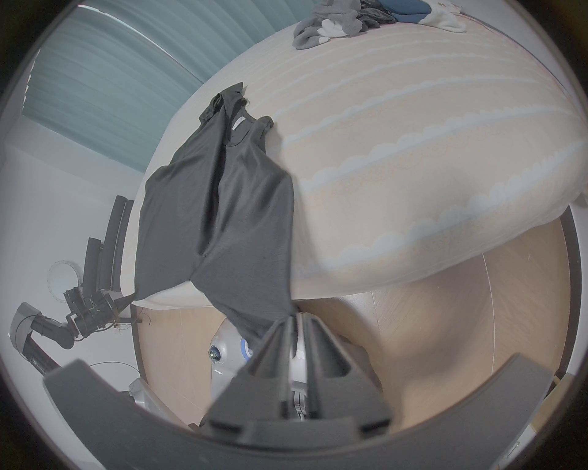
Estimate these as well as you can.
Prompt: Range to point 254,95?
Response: 265 millimeters, roughly.

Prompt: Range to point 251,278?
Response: 140 millimeters, roughly.

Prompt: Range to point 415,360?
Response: 328 millimeters, roughly.

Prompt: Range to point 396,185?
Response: 111 millimeters, roughly.

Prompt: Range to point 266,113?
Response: 218 millimeters, roughly.

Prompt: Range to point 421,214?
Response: 102 millimeters, roughly.

